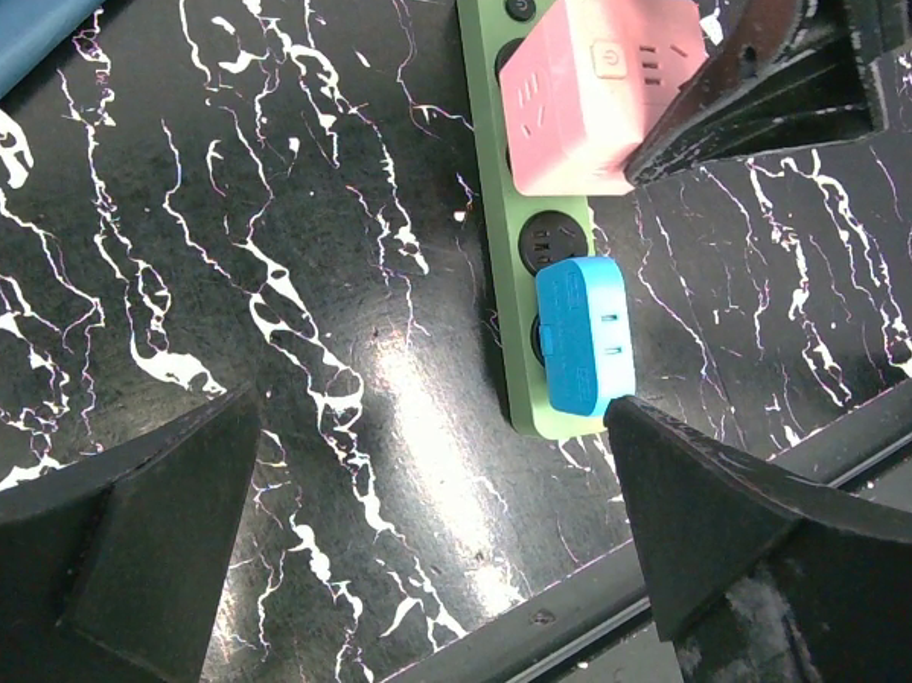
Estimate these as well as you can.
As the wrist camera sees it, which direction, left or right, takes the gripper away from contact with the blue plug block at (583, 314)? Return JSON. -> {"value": "left"}
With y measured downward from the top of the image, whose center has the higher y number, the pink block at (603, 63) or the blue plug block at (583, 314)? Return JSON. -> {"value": "the blue plug block"}
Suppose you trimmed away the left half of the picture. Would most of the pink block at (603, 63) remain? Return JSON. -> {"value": "yes"}
